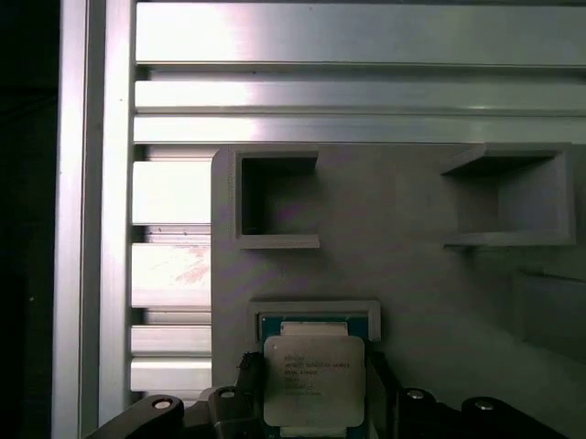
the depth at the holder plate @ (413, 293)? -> ~16.8 cm
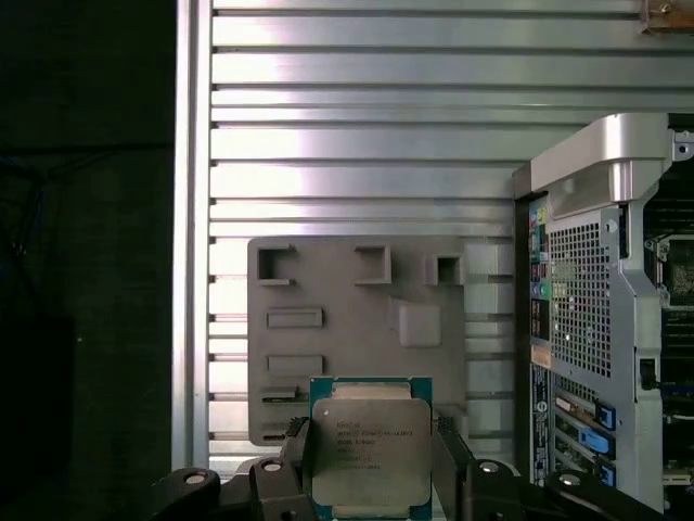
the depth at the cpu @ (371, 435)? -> ~15.3 cm
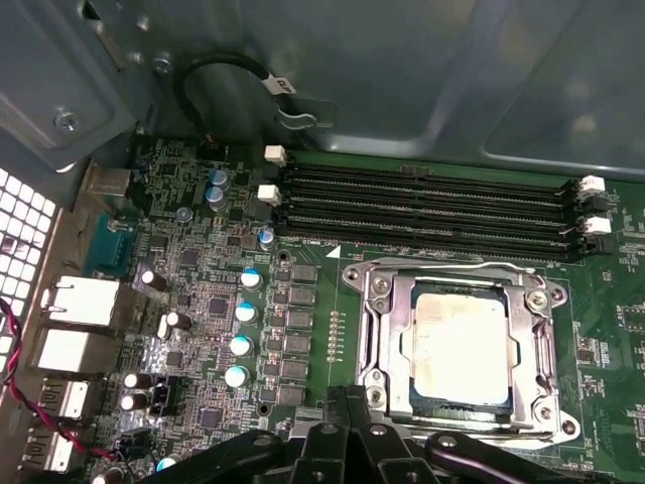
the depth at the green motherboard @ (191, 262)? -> ~18.4 cm
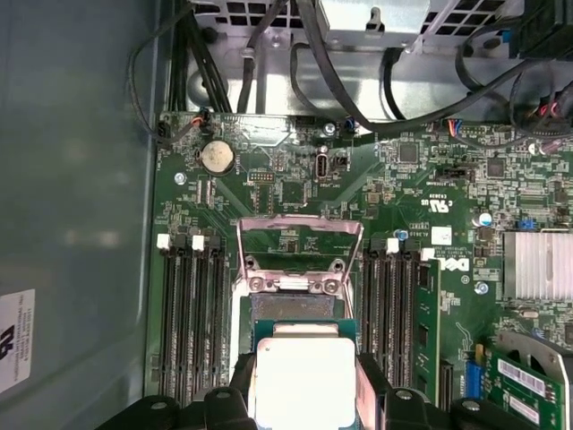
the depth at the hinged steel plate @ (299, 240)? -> ~22.6 cm
